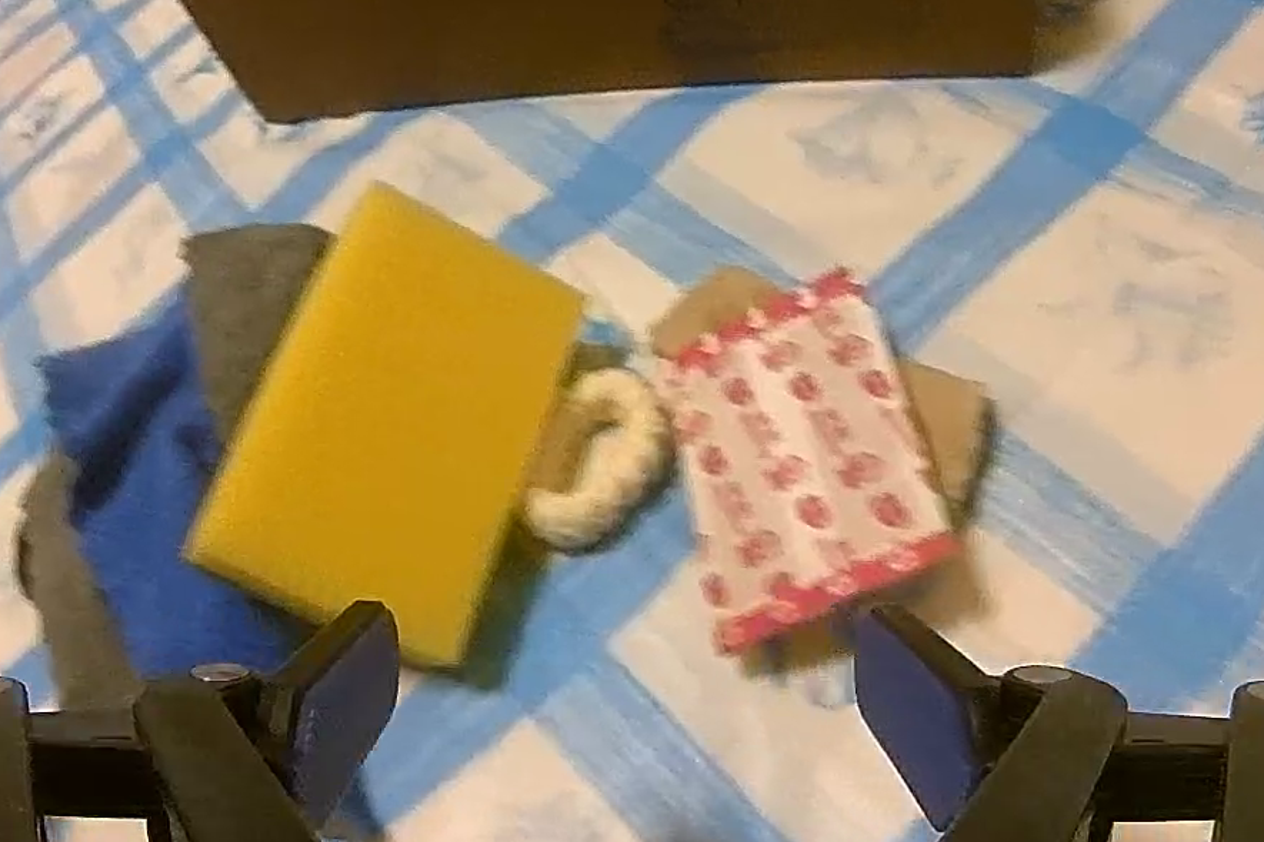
(1) Between saying the sponge is on the photo's right and saying it is on the photo's left, which is the mistake, the second or the first?
Solution: The first.
(2) To wedge a folded napkin into the gap between the red-patterned packet at (803, 453) and the sponge, which side of the sponge should it go against, from the camera's view: left or right?
Solution: Right.
